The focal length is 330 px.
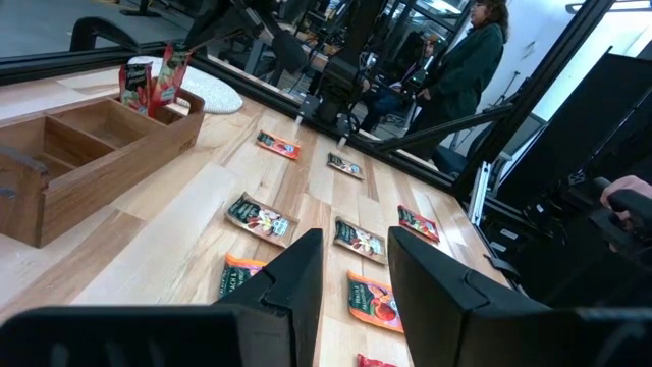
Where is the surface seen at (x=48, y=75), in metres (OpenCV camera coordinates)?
(-0.358, -0.143, 0.418)

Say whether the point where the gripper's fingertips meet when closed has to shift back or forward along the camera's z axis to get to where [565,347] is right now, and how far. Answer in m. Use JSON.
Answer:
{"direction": "back", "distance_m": 0.073}

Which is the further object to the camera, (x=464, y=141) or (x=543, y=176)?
(x=464, y=141)

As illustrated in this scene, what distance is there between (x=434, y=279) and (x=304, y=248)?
1.36 inches

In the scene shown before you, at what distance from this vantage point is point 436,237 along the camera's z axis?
55.6 centimetres

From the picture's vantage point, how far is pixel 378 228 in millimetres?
489

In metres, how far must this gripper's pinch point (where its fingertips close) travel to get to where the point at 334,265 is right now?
0.267

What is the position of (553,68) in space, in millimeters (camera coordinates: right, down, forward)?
(460, -243, 666)

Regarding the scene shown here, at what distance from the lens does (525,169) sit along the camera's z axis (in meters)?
2.648

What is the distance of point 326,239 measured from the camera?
0.403m

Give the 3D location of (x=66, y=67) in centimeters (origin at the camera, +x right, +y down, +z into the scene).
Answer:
(-35.7, -16.4, 44.6)

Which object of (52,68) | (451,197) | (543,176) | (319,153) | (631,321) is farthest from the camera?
(543,176)

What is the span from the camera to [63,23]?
235.9cm

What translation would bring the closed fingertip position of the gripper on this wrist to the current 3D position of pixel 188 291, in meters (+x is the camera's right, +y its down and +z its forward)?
(-0.119, 0.062, 0.147)

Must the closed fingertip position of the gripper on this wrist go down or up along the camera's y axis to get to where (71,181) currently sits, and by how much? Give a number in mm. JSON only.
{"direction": "up", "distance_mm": 23}

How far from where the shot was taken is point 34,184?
0.216 meters

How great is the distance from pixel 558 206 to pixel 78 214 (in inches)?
36.44

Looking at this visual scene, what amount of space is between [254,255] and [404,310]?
0.836 ft

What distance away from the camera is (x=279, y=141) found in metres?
0.589

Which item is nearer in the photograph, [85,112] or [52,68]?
[85,112]

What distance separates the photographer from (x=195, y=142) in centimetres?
44.1

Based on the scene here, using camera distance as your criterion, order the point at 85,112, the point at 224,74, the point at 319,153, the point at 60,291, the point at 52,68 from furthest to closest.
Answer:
the point at 224,74 → the point at 319,153 → the point at 52,68 → the point at 85,112 → the point at 60,291

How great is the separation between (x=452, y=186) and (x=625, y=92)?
2283 mm

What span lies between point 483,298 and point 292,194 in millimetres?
405

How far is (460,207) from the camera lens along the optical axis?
0.767m

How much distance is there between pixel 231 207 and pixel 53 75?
30.9 cm

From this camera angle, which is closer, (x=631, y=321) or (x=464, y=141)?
(x=631, y=321)
